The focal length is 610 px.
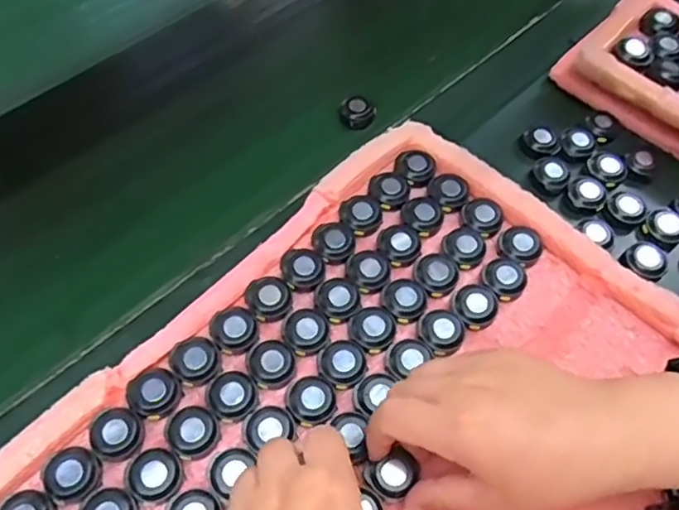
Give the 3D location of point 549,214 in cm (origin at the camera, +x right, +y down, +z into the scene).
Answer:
(15.0, -2.9, 43.6)

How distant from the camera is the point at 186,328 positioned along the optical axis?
1.277 feet

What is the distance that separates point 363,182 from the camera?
0.455 metres

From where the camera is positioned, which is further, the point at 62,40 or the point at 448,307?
the point at 62,40

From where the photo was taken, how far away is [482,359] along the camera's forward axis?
329 millimetres

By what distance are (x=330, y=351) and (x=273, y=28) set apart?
15.09 inches

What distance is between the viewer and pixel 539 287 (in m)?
0.425

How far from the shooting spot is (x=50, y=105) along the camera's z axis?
0.552 metres

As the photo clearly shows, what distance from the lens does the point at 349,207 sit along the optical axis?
439 millimetres

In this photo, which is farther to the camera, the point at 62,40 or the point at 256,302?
the point at 62,40

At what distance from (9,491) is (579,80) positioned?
0.508 m

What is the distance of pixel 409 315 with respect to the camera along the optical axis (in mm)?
400

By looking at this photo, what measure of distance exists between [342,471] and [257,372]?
0.112 m

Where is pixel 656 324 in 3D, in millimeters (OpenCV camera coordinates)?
(212, 47, 408)

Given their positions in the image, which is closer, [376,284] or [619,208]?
[376,284]

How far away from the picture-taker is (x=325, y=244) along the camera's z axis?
1.384 feet

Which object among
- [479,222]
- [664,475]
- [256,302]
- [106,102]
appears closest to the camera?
[664,475]

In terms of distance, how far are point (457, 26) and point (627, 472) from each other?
0.440 meters

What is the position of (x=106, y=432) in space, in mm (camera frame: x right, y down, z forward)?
(-133, 101, 348)

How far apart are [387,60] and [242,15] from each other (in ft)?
0.540

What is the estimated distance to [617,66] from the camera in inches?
19.45

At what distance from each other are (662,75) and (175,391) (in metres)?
0.438

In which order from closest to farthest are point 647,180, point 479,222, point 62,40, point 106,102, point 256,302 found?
point 256,302 → point 479,222 → point 647,180 → point 106,102 → point 62,40
